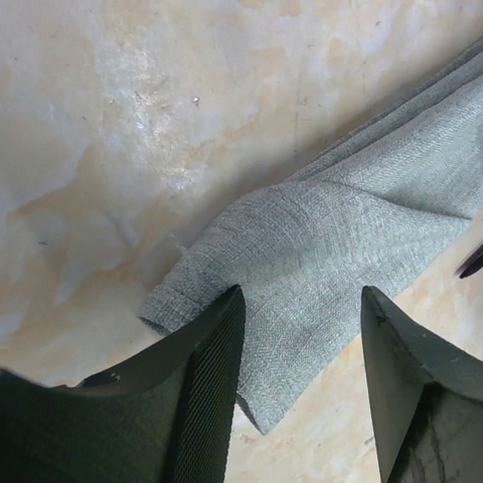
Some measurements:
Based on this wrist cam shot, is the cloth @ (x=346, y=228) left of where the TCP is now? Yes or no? no
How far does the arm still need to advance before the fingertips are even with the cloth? 2.1 centimeters
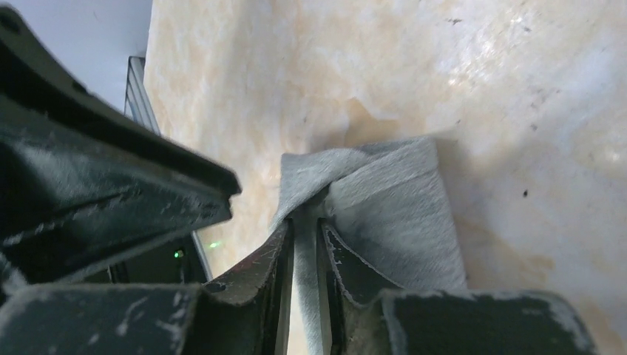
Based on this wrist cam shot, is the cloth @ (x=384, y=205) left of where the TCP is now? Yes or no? no
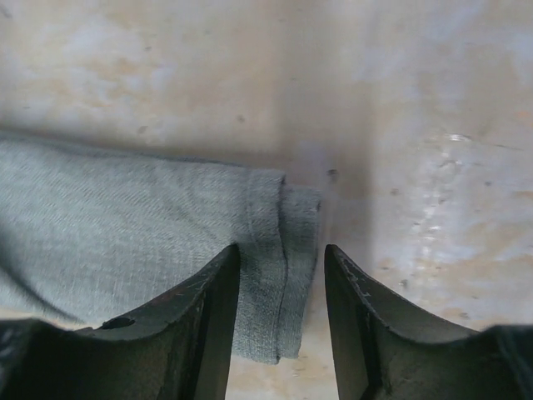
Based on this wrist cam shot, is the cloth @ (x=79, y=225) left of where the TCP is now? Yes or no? yes
